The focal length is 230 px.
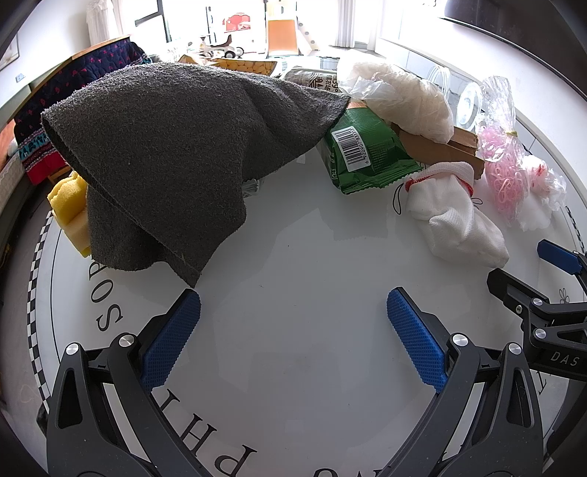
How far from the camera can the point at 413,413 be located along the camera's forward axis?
0.076 metres

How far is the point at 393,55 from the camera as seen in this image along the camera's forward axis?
4.655 feet

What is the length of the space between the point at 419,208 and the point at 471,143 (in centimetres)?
10.8

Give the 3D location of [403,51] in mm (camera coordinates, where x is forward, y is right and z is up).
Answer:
(1251, 914, 1542)

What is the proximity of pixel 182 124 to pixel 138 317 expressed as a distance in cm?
10.5

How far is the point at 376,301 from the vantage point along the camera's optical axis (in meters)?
0.110

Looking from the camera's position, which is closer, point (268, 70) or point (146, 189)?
point (146, 189)

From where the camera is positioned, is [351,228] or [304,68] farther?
[304,68]

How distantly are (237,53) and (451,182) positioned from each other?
9.117 ft

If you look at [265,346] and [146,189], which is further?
[265,346]

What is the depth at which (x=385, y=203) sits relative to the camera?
14.7cm

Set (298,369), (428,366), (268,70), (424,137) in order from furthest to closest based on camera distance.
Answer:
1. (268,70)
2. (424,137)
3. (298,369)
4. (428,366)

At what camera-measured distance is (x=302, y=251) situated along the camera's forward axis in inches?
4.99

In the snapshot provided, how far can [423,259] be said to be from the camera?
12.3 centimetres

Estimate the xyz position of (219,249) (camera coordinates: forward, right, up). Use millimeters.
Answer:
(128, -43, -6)

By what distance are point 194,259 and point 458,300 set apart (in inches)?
5.76

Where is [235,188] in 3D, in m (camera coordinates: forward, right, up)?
(0.100, -0.026, 0.023)

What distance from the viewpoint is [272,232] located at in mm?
134

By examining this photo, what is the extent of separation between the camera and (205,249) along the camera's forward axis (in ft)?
0.334

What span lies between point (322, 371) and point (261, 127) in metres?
0.126

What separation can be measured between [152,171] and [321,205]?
4.02 inches

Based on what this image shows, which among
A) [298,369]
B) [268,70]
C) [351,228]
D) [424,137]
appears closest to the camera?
[298,369]

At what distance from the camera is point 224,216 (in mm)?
102
